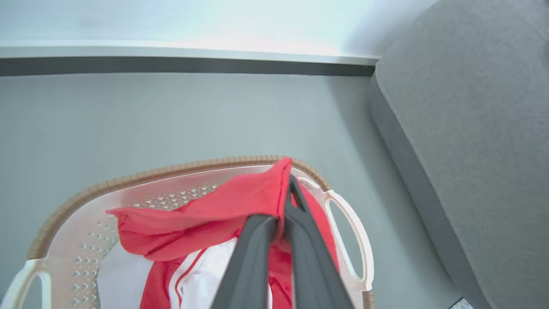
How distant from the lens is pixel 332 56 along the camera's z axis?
0.537m

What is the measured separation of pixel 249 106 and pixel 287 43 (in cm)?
17.0

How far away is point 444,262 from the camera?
0.406 metres

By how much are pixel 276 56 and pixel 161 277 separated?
18.83 inches

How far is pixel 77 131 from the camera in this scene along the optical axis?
35.4cm

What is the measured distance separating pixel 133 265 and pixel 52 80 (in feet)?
1.318

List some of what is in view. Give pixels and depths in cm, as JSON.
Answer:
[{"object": "basket", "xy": [128, 177], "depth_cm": 20.8}]

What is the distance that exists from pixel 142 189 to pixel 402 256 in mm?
482

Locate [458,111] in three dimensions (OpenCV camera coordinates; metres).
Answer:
(0.295, -0.084, 0.324)

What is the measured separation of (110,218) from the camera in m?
0.228

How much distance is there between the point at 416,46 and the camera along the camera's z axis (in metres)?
0.376

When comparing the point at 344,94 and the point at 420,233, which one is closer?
the point at 420,233

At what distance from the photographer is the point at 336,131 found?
522mm

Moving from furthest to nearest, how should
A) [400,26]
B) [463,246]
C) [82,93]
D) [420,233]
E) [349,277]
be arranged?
[400,26] > [420,233] > [82,93] > [463,246] > [349,277]

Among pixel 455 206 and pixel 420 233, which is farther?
pixel 420 233

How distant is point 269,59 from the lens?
49.0 centimetres

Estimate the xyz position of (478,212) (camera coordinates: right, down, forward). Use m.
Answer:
(0.321, 0.077, 0.316)

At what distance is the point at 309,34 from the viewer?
1.549ft
